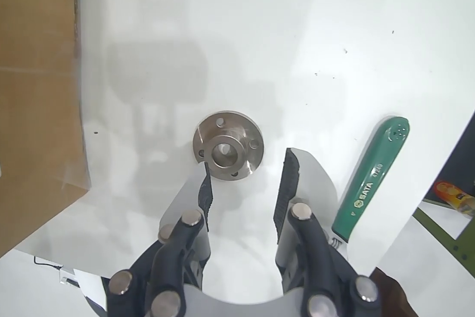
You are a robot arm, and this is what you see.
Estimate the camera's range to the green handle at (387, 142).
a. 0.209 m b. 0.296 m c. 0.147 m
c.
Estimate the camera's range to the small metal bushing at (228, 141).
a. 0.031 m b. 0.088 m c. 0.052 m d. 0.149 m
d.
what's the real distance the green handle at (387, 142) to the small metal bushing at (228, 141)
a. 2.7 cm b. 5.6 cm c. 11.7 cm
c.
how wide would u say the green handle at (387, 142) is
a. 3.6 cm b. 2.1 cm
b.
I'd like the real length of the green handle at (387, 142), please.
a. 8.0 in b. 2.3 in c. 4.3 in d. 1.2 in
c.
